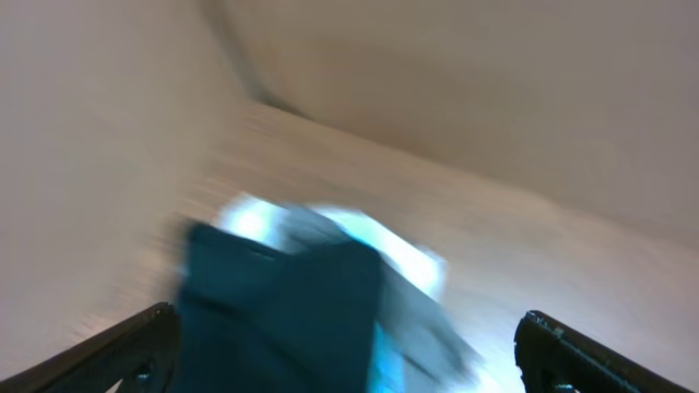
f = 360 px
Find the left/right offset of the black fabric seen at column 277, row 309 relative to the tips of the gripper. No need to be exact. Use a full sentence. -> The left-right offset of the black fabric seen at column 277, row 309 with respect to the end effector is 8 centimeters to the left.
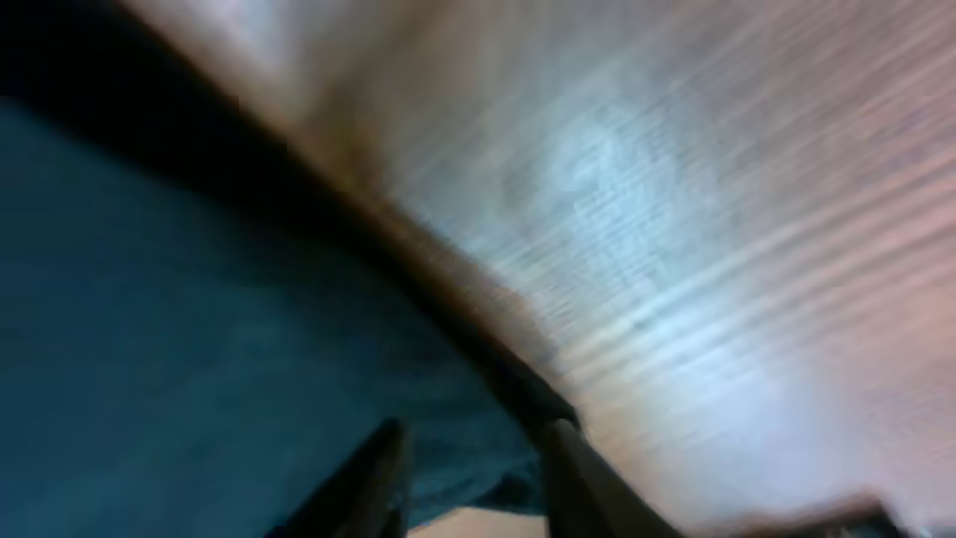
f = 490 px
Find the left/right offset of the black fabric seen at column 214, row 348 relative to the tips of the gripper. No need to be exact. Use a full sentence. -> The left-right offset of the black fabric seen at column 214, row 348 with respect to the end effector is 7 centimeters to the left.
